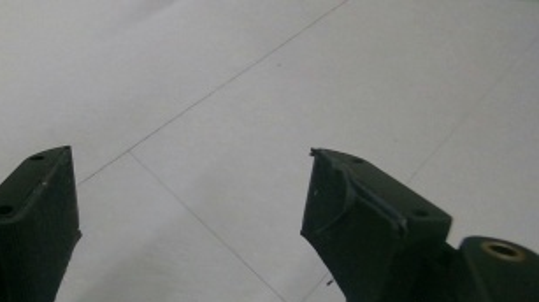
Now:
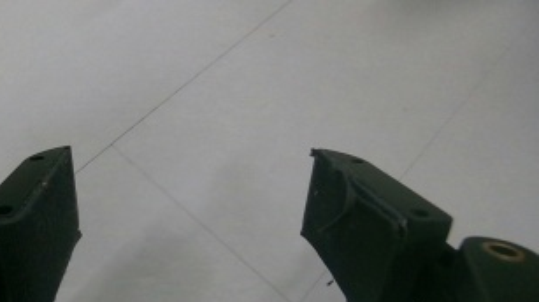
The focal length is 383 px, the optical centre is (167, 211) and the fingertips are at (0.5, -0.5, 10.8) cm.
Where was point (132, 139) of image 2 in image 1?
[148, 147]
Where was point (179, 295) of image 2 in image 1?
[187, 294]
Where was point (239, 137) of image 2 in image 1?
[248, 152]
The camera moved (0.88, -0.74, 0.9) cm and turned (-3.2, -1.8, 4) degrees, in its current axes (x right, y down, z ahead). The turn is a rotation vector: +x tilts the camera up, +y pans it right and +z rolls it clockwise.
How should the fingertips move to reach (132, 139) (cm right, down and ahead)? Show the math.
Same point in image 1: (148, 147)
Lens distortion: small
With the camera's turn undone = (148, 147) rotated by (3.2, 1.8, -4) degrees = (155, 126)
Disparity in x = 155 - 132 = 23 px
Pixels from centre = 155 - 167 = -12 px
Depth = (focal length * move right - pixels from centre * move ahead) / disparity = (383 * 0.88 - (-12) * 0.9) / 23 = (337.04 - (-10.8)) / 23 = 347.84 / 23 = 15.1 cm
Right of the camera = (x - centre x) * depth / focal length = (132 - 167) * 15.1 / 383 = -1.4 cm
Down from the camera = (y - centre y) * depth / focal length = (139 - 211) * 15.1 / 383 = -2.8 cm
From the fingertips = (right, down, depth) - fingertips = (-1.4, -2.8, 15.1) - (0.5, -0.5, 10.8) = (-1.9, -2.3, 4.3) cm
Is that point where the fingertips would close? no
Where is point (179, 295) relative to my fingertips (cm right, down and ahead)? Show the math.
Same point in image 1: (187, 294)
Lens distortion: small
With the camera's turn undone = (187, 294) rotated by (3.2, 1.8, -4) degrees = (204, 270)
Disparity in x = 204 - 179 = 25 px
Pixels from centre = 204 - 167 = 37 px
Depth = (focal length * move right - pixels from centre * move ahead) / disparity = (383 * 0.88 - 37 * 0.9) / 25 = (337.04 - 33.3) / 25 = 303.74 / 25 = 12.1 cm
Right of the camera = (x - centre x) * depth / focal length = (179 - 167) * 12.1 / 383 = 0.4 cm
Down from the camera = (y - centre y) * depth / focal length = (295 - 211) * 12.1 / 383 = 2.7 cm
From the fingertips = (right, down, depth) - fingertips = (0.4, 2.7, 12.1) - (0.5, -0.5, 10.8) = (-0.1, 3.2, 1.3) cm
Is that point where the fingertips would close? no
